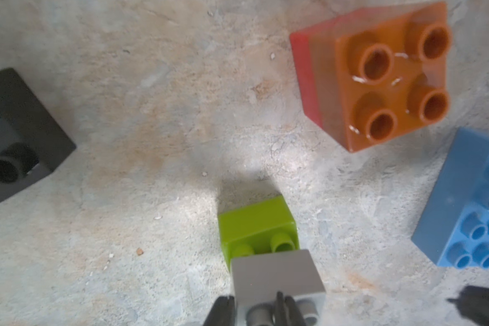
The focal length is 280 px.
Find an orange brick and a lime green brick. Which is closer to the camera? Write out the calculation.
Orange brick: pixel (387, 79), depth ≈ 7.6 cm
Lime green brick: pixel (257, 227), depth ≈ 11.3 cm
Depths: 7.6 < 11.3
Closer: orange brick
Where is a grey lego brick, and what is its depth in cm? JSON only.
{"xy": [274, 275], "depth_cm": 9.8}
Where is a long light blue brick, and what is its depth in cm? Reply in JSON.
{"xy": [474, 200], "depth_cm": 12.6}
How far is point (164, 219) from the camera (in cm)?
11.9
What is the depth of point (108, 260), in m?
0.121
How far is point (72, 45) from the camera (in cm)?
8.9
